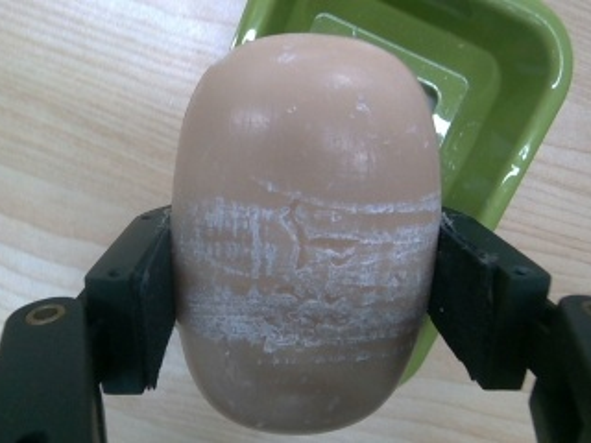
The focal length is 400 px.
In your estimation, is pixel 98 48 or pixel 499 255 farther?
pixel 98 48

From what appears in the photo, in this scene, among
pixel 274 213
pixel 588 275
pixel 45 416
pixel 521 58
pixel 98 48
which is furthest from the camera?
pixel 588 275

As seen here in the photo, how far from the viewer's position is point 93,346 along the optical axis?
62 millimetres

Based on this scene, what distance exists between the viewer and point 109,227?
150 mm

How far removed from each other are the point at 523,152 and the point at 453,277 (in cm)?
5.2

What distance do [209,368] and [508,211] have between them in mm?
134

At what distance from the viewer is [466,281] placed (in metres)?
0.08

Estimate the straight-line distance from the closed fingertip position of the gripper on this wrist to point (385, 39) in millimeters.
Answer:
69

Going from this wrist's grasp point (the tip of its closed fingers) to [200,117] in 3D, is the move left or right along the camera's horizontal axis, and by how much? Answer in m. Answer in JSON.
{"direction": "left", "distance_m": 0.020}

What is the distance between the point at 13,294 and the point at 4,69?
8.7 centimetres

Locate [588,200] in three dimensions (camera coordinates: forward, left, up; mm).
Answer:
(162, -114, 8)

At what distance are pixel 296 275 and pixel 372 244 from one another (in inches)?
0.56

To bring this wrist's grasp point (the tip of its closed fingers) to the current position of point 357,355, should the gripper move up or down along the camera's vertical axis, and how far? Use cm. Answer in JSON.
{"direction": "down", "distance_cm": 1.9}

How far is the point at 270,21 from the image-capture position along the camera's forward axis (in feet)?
0.35

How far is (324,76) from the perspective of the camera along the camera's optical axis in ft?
0.21

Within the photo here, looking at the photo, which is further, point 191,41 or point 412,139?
point 191,41

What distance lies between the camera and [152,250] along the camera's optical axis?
72 millimetres

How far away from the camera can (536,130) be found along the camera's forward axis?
0.11m

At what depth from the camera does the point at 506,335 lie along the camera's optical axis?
0.07m

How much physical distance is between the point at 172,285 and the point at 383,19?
101mm

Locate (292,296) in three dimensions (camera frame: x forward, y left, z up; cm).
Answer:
(7.1, 0.1, -1.3)

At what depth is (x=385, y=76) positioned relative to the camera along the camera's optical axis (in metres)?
0.07

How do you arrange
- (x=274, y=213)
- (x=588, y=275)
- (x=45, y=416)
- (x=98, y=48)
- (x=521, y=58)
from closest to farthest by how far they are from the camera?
1. (x=45, y=416)
2. (x=274, y=213)
3. (x=521, y=58)
4. (x=98, y=48)
5. (x=588, y=275)

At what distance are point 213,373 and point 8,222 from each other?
0.402ft

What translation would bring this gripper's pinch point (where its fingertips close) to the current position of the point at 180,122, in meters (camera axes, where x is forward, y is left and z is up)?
(0.030, 0.045, 0.042)

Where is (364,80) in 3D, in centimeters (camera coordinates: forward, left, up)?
(6.6, -1.1, 2.3)
